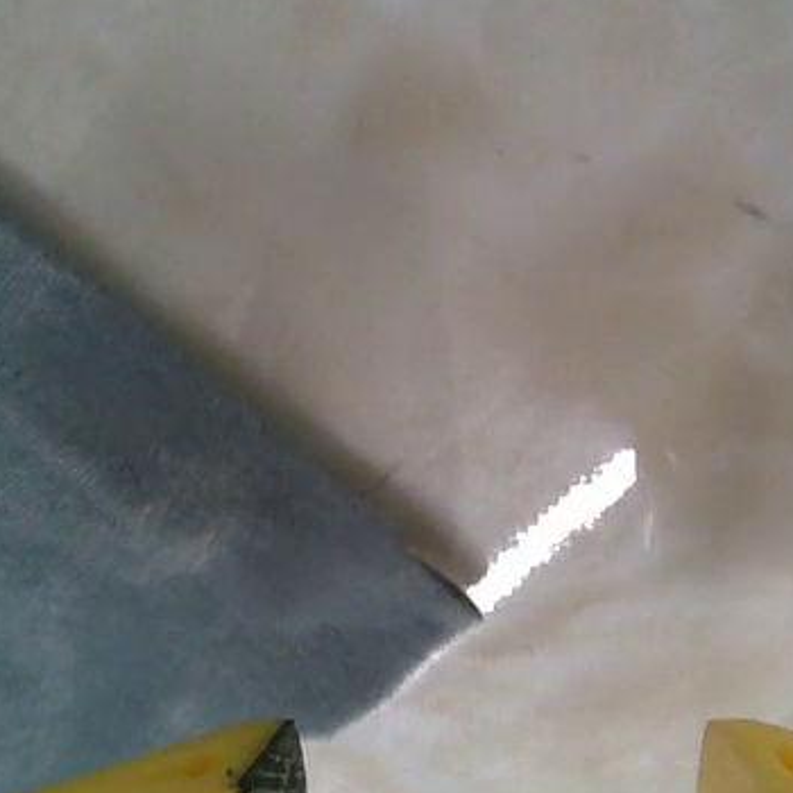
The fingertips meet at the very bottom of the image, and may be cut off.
Q1. Does the grey fabric at (53, 558) lie on the left-hand or right-hand side of the gripper?
A1. Left

Q2. Project the fingertip-to-grey fabric at (53, 558) vector onto the approach axis: how long is it?
A2. 0.9 inches

